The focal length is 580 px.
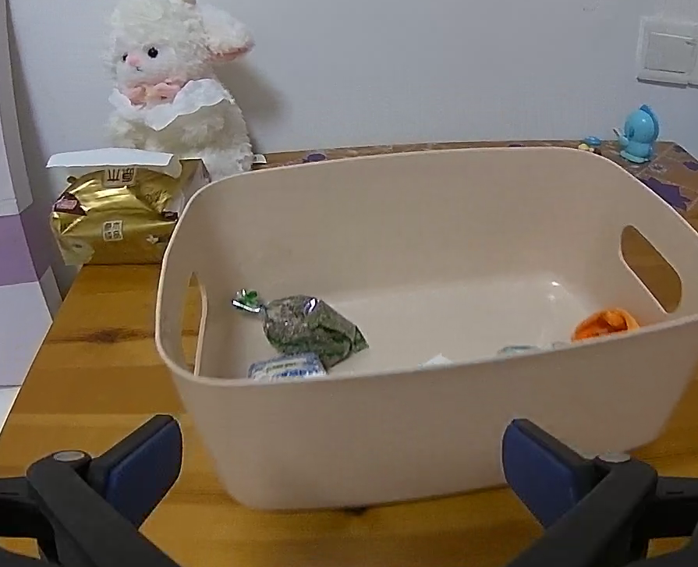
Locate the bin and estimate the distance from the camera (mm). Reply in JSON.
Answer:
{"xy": [445, 324], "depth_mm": 428}

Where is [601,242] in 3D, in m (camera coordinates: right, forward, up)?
(0.188, 0.405, 0.030)

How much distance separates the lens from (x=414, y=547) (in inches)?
11.26

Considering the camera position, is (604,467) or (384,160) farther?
(384,160)

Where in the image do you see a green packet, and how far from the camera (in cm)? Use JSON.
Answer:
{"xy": [313, 324], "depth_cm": 38.8}

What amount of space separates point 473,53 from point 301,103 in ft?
0.714

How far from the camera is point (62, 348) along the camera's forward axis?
0.430 m

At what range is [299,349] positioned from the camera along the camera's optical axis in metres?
0.386

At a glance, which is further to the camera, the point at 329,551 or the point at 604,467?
the point at 329,551

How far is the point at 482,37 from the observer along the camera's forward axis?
64.5cm

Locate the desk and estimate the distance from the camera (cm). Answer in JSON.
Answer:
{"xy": [94, 316], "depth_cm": 46.4}

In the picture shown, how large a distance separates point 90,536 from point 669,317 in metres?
0.350

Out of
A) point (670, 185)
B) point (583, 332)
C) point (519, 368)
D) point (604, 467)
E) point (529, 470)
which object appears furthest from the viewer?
point (670, 185)

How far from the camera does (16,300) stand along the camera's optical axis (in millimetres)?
670

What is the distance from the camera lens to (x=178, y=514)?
1.009 ft

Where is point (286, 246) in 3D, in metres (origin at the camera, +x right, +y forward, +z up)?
(-0.045, 0.420, 0.027)

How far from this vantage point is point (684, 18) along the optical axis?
626 mm

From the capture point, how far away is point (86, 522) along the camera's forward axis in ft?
0.239

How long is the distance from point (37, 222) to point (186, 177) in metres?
0.281

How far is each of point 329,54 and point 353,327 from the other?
1.263ft
